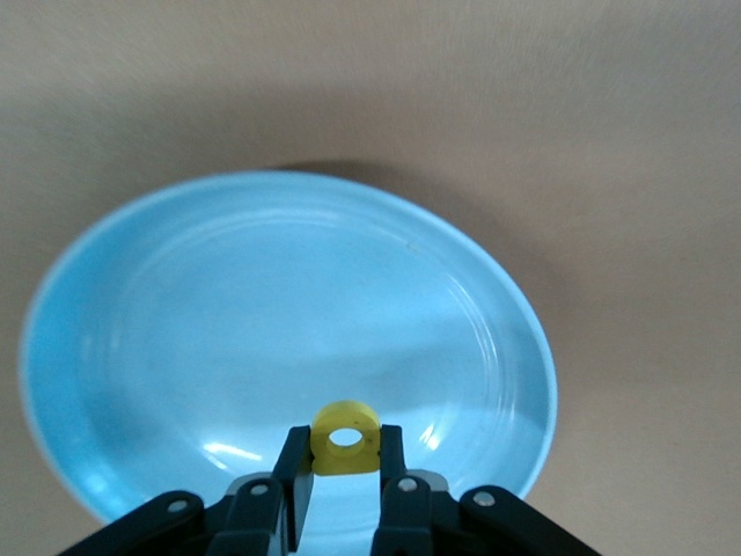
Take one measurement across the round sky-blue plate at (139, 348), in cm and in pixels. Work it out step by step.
Real size ≈ 18.1 cm
Edges: (20, 357), (540, 325)
Size in pixels = √((540 − 20)² + (357 − 325)²) = 521 px
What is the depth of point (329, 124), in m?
0.144
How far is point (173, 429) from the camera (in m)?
0.196
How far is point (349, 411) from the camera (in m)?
0.159
